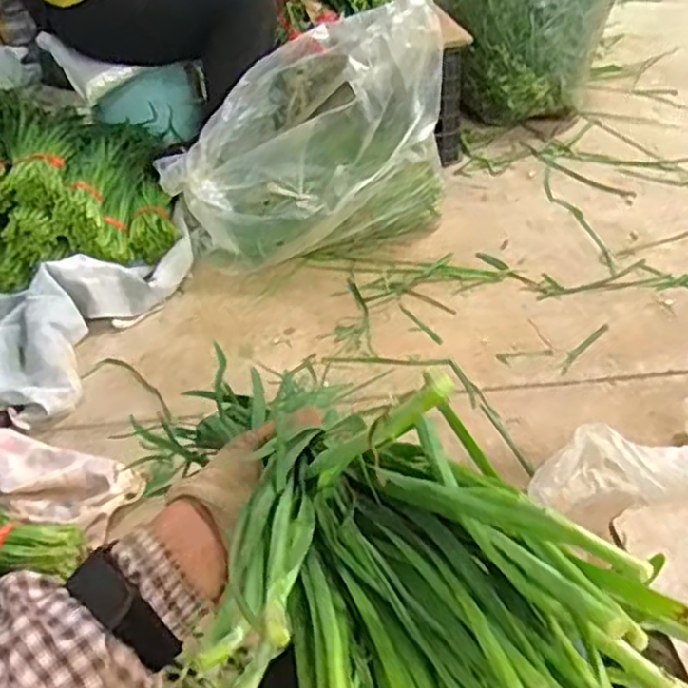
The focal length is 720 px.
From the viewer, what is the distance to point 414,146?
1425 mm

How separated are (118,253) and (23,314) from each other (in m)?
0.23

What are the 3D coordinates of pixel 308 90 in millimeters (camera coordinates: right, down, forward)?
(-75, -533, 1491)

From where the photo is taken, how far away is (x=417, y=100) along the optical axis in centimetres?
141.6

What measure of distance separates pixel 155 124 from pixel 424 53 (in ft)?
2.36

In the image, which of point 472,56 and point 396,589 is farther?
point 472,56

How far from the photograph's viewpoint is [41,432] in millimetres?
1131

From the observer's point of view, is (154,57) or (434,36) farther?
(154,57)

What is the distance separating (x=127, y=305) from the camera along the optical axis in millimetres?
1331

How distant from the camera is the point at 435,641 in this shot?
28.2 centimetres

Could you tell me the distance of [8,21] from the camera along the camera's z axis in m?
2.01

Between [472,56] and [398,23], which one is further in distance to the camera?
[472,56]

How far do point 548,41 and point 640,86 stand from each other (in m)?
0.45

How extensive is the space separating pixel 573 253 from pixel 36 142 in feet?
3.78

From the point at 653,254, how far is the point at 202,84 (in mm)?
1073

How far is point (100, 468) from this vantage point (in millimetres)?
1047

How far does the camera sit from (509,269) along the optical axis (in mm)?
1389

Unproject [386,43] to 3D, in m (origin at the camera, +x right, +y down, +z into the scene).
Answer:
(0.082, -0.585, 1.378)

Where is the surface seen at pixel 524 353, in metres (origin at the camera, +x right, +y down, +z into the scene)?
(0.304, 0.015, 1.212)

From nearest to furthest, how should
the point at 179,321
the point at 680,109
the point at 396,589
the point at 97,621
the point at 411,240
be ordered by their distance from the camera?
the point at 396,589, the point at 97,621, the point at 179,321, the point at 411,240, the point at 680,109

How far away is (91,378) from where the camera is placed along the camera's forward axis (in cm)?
124.8

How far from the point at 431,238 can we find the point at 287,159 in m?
0.34

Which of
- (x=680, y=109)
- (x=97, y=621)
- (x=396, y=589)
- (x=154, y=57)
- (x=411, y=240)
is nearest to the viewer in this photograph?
(x=396, y=589)
